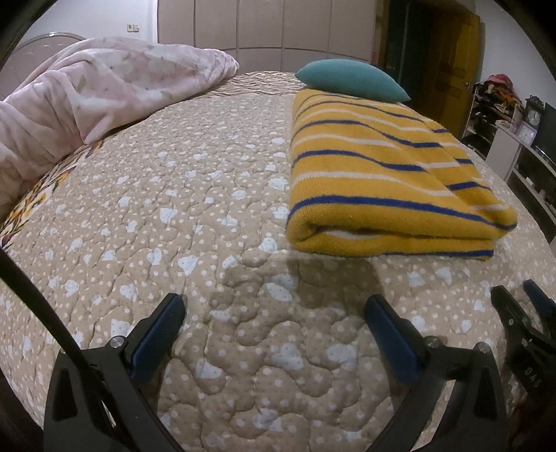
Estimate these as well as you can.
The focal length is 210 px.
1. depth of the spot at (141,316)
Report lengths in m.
0.095 metres.
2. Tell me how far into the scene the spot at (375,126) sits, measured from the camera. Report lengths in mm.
156 millimetres.
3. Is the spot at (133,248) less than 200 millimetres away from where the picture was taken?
Yes.
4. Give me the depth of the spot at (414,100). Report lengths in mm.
2175 millimetres.
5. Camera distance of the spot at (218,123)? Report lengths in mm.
305 millimetres.
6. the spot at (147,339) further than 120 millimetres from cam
No.
